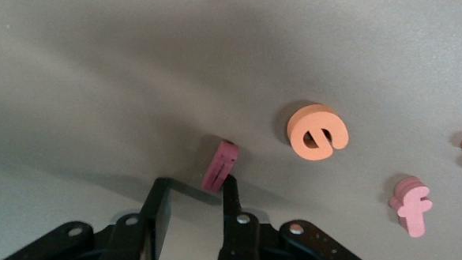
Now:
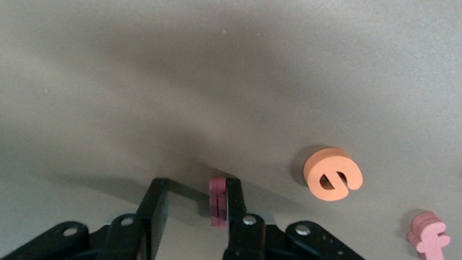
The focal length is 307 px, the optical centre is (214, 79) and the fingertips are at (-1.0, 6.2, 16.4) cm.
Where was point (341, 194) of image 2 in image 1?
[325, 153]
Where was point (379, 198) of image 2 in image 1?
[364, 160]
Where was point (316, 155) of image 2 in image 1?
[301, 111]
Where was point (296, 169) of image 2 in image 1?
[279, 126]
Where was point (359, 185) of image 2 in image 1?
[344, 144]
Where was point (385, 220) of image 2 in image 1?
[369, 184]
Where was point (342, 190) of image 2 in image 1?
[326, 149]
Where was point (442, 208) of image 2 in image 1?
[427, 173]
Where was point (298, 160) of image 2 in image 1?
[281, 116]
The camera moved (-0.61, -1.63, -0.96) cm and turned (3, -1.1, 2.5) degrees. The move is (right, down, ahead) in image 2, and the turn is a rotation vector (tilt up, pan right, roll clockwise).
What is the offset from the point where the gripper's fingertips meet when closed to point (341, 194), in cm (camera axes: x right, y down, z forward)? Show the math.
Same point in image 1: (325, 153)
Lens distortion: small
Without the rotation = (325, 153) rotated by (-3, 1.1, -2.5) degrees = (337, 166)
Shift in y = 166 - 194 = -28 px
Pixels from centre = 166 - 79 = 87 px
Depth = (focal length * move down - pixels from centre * move ahead) / shift = (307 * (-1.63) - 87 * (-0.96)) / (-28) = (-500.41 - (-83.52)) / (-28) = -416.89 / (-28) = 14.9 cm
Right of the camera = (x - centre x) * depth / focal length = (341 - 214) * 14.9 / 307 = 6.2 cm
Down from the camera = (y - centre y) * depth / focal length = (194 - 79) * 14.9 / 307 = 5.6 cm
From the fingertips = (right, down, depth) - fingertips = (6.2, 5.6, 14.9) - (-1.0, 6.2, 16.4) = (7.2, -0.6, -1.5) cm
Between the fingers? no
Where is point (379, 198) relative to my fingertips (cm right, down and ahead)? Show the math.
Same point in image 1: (364, 160)
Lens distortion: small
Without the rotation = (364, 160) rotated by (-3, 1.1, -2.5) degrees = (378, 171)
Shift in y = 171 - 198 = -27 px
Pixels from centre = 171 - 79 = 92 px
Depth = (focal length * move down - pixels from centre * move ahead) / shift = (307 * (-1.63) - 92 * (-0.96)) / (-27) = (-500.41 - (-88.32)) / (-27) = -412.09 / (-27) = 15.3 cm
Right of the camera = (x - centre x) * depth / focal length = (379 - 214) * 15.3 / 307 = 8.2 cm
Down from the camera = (y - centre y) * depth / focal length = (198 - 79) * 15.3 / 307 = 5.9 cm
From the fingertips = (right, down, depth) - fingertips = (8.2, 5.9, 15.3) - (-1.0, 6.2, 16.4) = (9.2, -0.3, -1.1) cm
Between the fingers? no
